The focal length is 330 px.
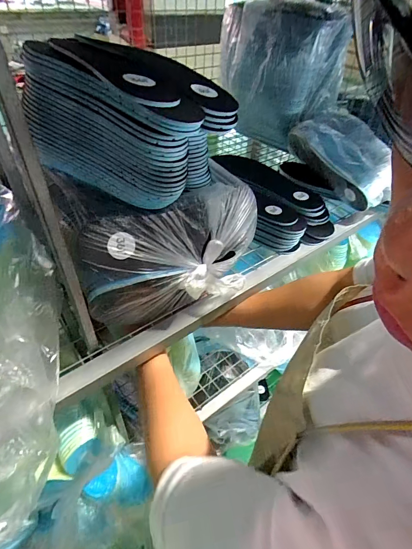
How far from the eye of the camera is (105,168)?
32.1 cm

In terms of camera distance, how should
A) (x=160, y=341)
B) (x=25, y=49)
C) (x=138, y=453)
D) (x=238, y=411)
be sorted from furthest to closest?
1. (x=238, y=411)
2. (x=138, y=453)
3. (x=160, y=341)
4. (x=25, y=49)

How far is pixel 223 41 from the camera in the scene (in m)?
0.76

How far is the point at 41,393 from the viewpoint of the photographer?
1.081 ft

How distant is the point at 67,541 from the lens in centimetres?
51.4

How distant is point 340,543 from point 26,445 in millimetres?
259

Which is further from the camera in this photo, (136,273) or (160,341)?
(160,341)

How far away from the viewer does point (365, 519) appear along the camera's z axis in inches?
5.33

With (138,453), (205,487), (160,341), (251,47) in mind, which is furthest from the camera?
(251,47)

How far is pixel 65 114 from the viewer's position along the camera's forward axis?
1.032 ft

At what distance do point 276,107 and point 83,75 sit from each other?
1.900 feet

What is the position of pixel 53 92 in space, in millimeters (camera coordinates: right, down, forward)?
(-146, -175, 309)

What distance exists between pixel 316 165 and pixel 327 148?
0.04 m

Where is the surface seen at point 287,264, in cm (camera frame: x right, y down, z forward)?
(12.7, -1.7, 50.5)

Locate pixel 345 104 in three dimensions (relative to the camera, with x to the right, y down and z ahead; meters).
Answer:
(0.341, -0.413, 0.769)

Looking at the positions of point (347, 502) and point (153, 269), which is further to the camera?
point (153, 269)

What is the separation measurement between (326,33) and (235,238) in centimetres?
55.4

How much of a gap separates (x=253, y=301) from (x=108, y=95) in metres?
0.32

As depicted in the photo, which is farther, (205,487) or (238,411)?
(238,411)

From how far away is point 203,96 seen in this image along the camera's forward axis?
299mm

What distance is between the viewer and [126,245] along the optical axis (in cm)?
32.8

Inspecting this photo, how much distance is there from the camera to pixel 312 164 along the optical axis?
65.4 centimetres

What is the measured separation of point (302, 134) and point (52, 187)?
50.7 centimetres
